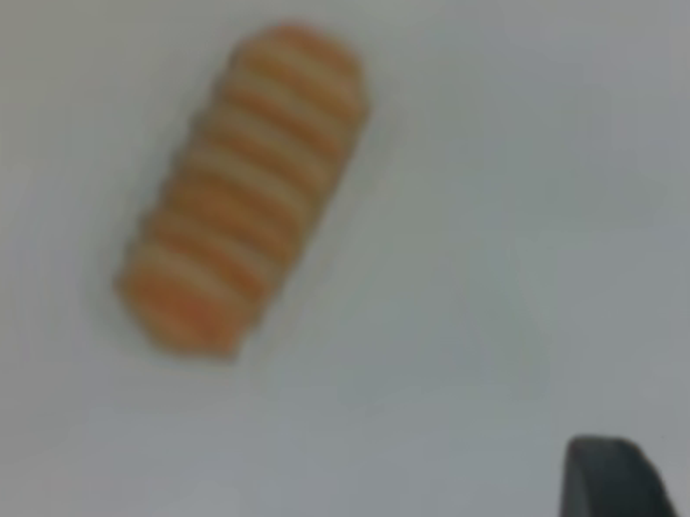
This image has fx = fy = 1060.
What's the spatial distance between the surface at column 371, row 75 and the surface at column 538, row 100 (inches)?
around 3.0 inches
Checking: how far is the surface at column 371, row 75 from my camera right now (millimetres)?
around 469 millimetres
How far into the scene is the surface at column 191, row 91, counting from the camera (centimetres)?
around 45.9 centimetres
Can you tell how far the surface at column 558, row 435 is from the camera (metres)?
around 0.428 metres
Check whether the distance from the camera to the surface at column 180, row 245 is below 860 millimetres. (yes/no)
yes
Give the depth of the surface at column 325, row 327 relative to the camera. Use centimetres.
around 43.3 centimetres
